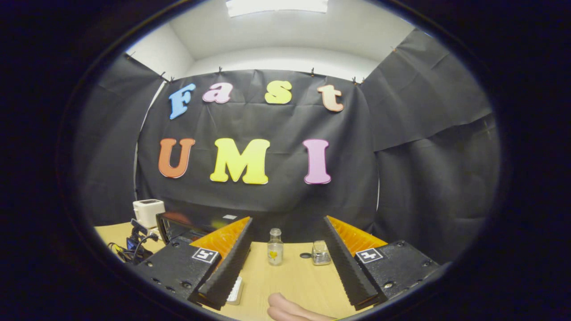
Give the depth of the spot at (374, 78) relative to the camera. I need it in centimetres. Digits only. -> 75
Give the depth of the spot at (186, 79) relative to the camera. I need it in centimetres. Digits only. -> 81
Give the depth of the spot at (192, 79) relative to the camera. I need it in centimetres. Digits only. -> 82
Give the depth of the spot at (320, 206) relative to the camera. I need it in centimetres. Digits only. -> 78
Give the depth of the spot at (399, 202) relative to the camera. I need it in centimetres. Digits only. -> 57
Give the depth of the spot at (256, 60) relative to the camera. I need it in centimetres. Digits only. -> 109
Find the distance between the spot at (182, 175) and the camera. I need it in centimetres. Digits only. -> 72
